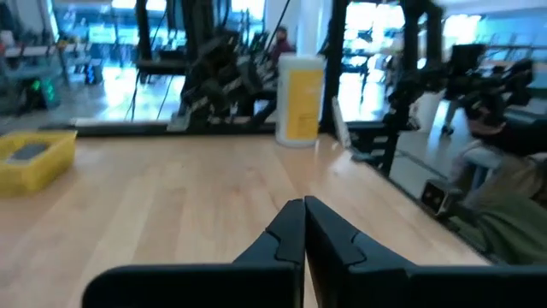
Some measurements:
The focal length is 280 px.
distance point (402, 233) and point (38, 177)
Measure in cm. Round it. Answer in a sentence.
In the real scene, point (402, 233) and point (38, 177) are separated by 56 cm, point to point.

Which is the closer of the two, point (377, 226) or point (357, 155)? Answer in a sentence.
Of point (357, 155) and point (377, 226), the one nearer the lens is point (377, 226).

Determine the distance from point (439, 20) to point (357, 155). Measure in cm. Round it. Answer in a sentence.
A straight line from point (439, 20) to point (357, 155) would be 41 cm long.

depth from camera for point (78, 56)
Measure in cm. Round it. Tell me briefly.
The range from the camera to point (78, 56) is 414 cm.

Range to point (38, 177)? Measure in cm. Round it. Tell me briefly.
The distance from the camera to point (38, 177) is 44 cm.

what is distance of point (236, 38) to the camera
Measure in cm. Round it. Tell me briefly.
From the lens, point (236, 38) is about 56 cm away.

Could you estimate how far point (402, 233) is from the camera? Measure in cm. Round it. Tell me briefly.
Judging by eye, point (402, 233) is 38 cm from the camera.

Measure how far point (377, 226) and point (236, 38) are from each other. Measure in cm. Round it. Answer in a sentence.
The real-world distance between point (377, 226) and point (236, 38) is approximately 44 cm.

